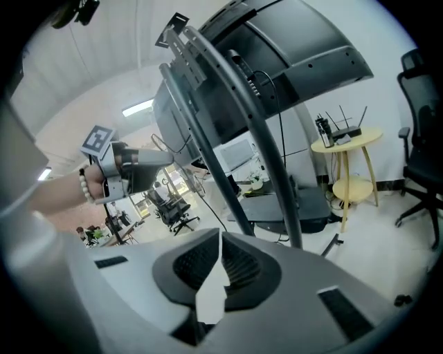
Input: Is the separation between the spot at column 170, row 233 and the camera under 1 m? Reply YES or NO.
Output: NO
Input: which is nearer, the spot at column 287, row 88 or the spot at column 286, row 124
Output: The spot at column 287, row 88 is nearer the lens.
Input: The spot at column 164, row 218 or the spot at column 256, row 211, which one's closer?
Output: The spot at column 256, row 211 is the nearer one.
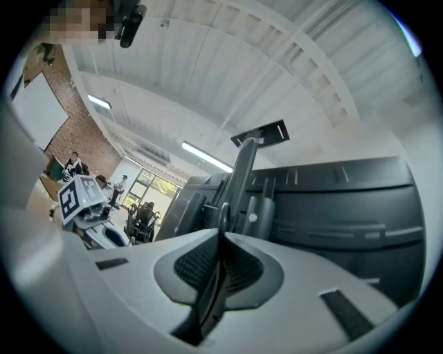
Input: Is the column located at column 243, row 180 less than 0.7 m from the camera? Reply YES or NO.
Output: YES
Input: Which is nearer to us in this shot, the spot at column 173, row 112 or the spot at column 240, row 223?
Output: The spot at column 240, row 223 is closer.
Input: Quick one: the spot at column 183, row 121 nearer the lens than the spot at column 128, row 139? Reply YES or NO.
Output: YES
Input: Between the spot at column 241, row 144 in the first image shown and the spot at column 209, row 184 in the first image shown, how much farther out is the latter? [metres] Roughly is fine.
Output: 0.5 m, approximately.
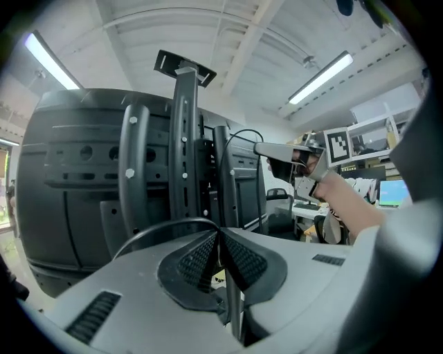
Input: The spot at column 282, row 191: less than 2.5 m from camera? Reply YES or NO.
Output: YES
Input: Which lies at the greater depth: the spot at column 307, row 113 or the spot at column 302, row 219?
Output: The spot at column 307, row 113 is the more distant one.
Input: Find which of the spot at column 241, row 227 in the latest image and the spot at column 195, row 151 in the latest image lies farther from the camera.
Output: the spot at column 241, row 227 in the latest image
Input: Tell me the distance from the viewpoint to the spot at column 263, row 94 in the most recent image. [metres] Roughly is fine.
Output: Depth: 1.7 m.
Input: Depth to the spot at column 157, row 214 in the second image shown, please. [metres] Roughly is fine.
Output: I'd say 2.3 m.
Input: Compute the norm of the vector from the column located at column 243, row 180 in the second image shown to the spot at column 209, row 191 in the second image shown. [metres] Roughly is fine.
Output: ~0.3 m
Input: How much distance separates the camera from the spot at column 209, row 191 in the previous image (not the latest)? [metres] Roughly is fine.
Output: Estimated at 0.5 m.
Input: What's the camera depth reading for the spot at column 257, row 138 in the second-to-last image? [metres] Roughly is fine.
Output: The depth is 0.4 m.
